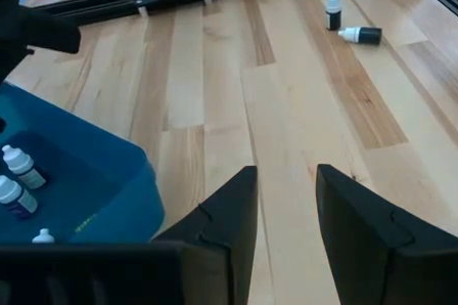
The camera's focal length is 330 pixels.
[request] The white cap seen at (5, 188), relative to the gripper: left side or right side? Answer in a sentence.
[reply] Pretty sure it's left.
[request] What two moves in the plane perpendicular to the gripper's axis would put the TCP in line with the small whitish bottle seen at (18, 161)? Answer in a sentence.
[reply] It's 22.0 centimeters to the left and 7.3 centimeters down.
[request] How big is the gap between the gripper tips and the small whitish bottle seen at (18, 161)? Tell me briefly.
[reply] Around 28.3 centimeters, I'd say.
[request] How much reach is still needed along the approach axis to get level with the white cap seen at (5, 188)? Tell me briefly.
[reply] 13.2 centimeters more.
